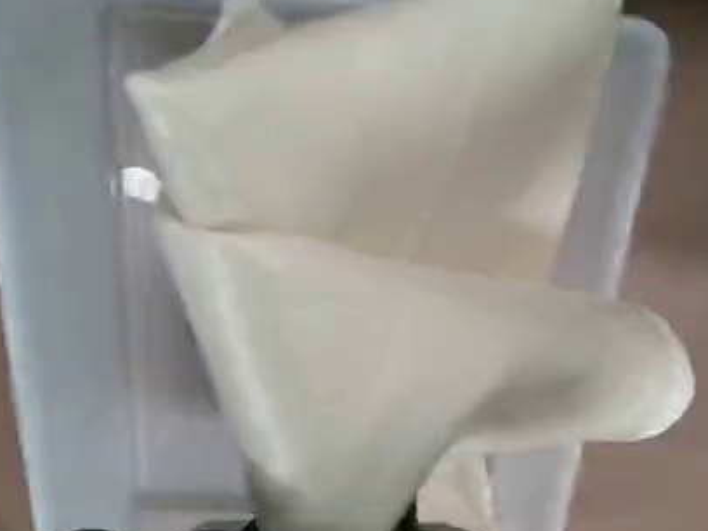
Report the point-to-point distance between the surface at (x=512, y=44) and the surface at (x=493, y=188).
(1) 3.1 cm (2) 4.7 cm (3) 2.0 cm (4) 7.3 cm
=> (1) 3.1 cm
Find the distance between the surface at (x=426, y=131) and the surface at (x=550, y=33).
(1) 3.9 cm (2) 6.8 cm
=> (1) 3.9 cm
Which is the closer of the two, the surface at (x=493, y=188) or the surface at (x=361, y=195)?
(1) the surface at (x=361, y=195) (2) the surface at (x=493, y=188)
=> (1) the surface at (x=361, y=195)
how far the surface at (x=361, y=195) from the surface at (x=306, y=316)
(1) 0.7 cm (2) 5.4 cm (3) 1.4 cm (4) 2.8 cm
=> (4) 2.8 cm
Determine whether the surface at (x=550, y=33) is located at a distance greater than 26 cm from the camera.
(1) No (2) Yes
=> (1) No
